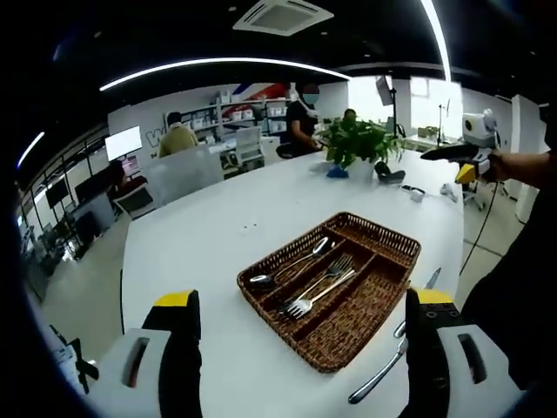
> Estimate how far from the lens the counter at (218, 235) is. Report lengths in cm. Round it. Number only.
55
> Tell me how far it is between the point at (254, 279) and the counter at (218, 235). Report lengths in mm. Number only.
270
